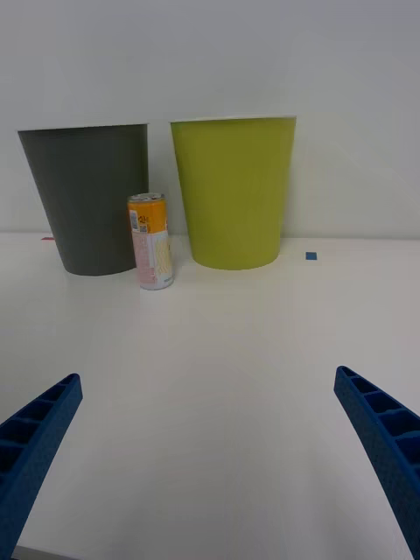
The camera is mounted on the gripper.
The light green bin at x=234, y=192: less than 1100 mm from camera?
Yes
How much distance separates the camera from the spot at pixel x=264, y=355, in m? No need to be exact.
0.36 m
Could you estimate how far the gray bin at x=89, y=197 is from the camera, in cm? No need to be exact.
50 cm
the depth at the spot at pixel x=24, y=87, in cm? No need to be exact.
68 cm
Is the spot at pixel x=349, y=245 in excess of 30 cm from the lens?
Yes
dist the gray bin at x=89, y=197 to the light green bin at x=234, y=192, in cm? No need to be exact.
21 cm
